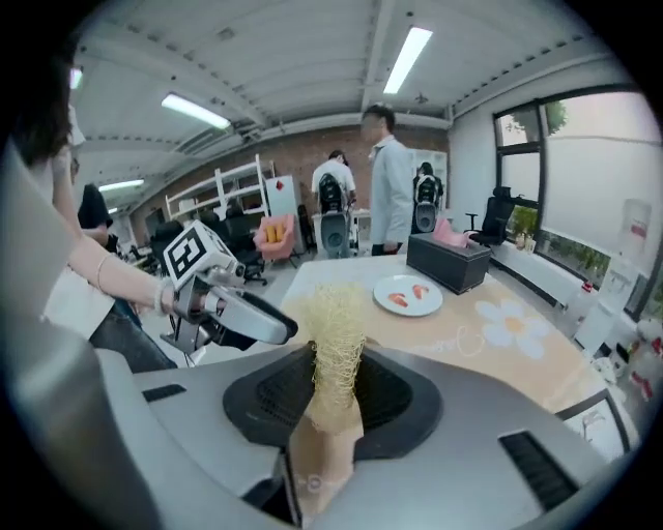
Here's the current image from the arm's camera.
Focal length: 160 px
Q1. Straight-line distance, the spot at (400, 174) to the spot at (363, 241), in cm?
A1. 242.1 cm

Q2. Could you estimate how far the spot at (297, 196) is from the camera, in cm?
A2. 290.6 cm

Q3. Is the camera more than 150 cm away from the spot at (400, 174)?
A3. No

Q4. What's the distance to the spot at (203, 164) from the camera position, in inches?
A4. 113.2 in

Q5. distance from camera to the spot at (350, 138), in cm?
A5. 263.7 cm

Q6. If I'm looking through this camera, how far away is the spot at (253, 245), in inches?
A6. 94.1 in

